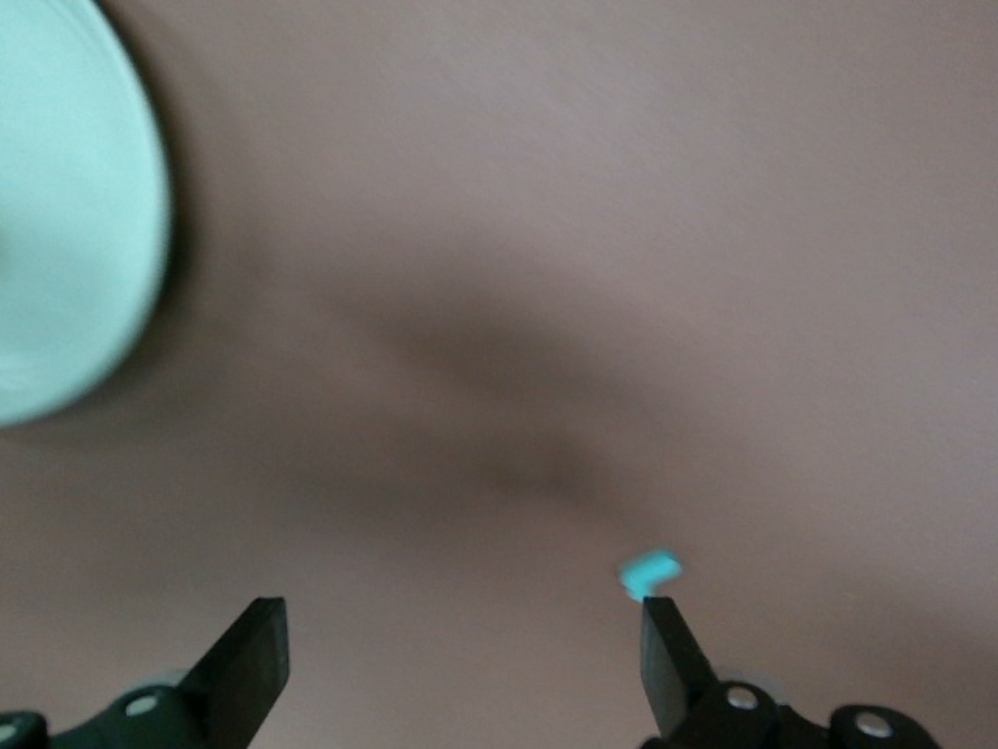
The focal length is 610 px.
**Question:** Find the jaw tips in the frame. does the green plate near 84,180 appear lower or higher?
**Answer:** higher

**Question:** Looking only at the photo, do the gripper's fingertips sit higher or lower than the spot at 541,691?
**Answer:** higher

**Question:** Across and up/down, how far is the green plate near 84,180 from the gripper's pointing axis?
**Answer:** 15.2 centimetres to the left / 13.3 centimetres up

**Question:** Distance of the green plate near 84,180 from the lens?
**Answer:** 23.1 centimetres

